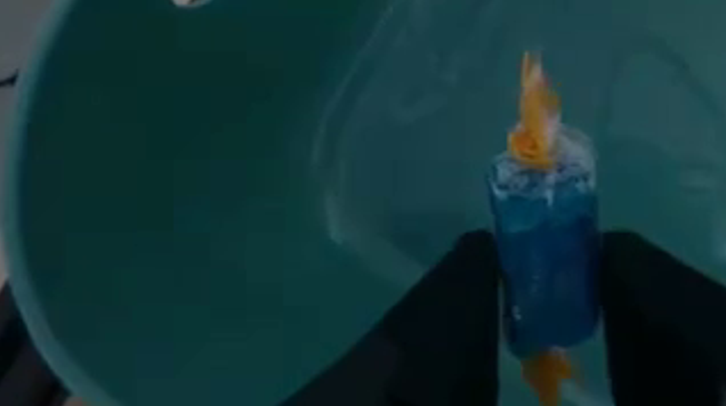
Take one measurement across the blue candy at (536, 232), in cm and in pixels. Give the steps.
Actual size ≈ 1.4 cm
Endpoints: (495, 235), (597, 229)
Size in the image = sqrt((597 - 495)^2 + (235 - 229)^2) = 102 px
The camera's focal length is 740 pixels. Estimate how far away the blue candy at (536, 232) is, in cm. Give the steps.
Distance = focal length * actual size / size in the image = 740 * 1.4 / 102 = 10.2 cm
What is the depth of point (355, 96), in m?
0.17
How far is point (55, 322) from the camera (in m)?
0.10
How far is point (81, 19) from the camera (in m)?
0.10
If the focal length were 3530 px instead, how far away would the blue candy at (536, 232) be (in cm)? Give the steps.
Distance = focal length * actual size / size in the image = 3530 * 1.4 / 102 = 48.5 cm
